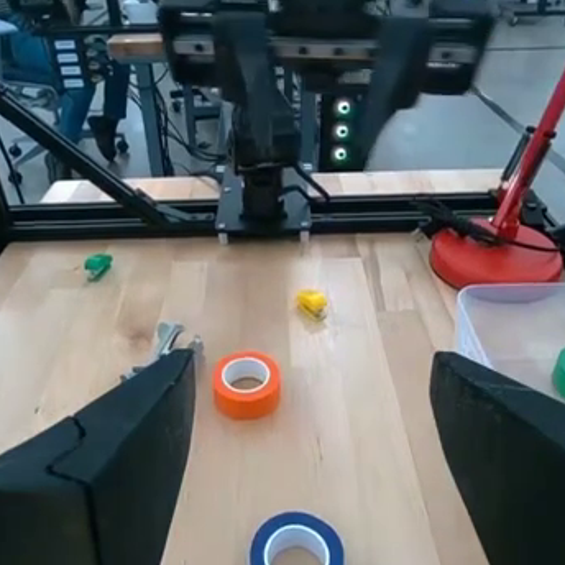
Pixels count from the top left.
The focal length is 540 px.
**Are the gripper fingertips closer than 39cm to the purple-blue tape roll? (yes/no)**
yes

